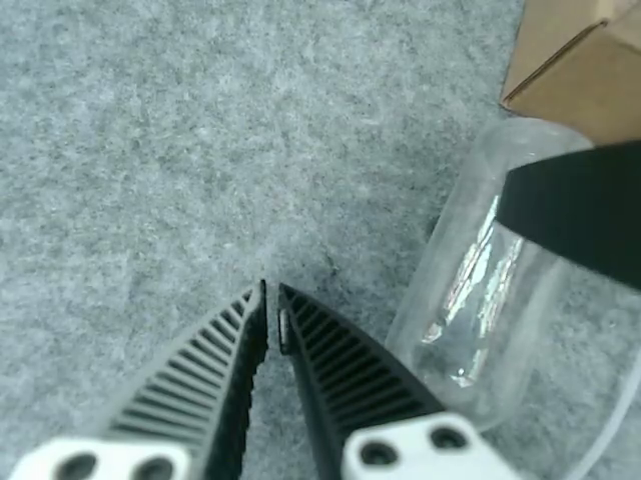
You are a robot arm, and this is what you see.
1. Find the depth of the spot at pixel (136,80). (in cm) Return JSON.
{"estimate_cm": 17.1}
2. depth from camera for the spot at pixel (443,219)
(in cm) Return JSON.
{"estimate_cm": 16.8}
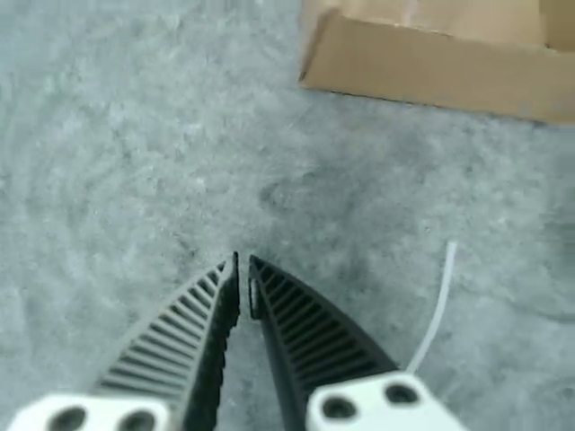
3. Find the depth of the spot at pixel (487,200). (in cm) Return JSON.
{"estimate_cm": 18.4}
4. depth from camera for the spot at pixel (226,35)
(in cm) Return JSON.
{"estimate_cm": 19.3}
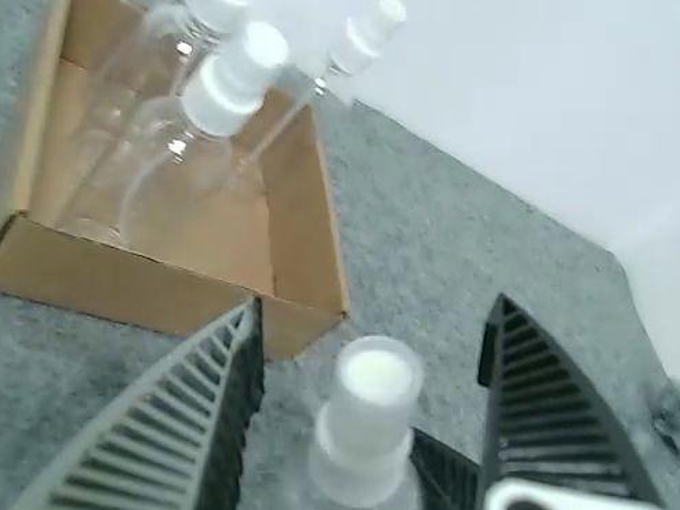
5. Find the depth of the spot at pixel (519,360). (in cm) Return JSON.
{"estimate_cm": 10.6}
6. depth from camera for the spot at pixel (72,473)
(in cm) Return JSON.
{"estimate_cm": 8.5}
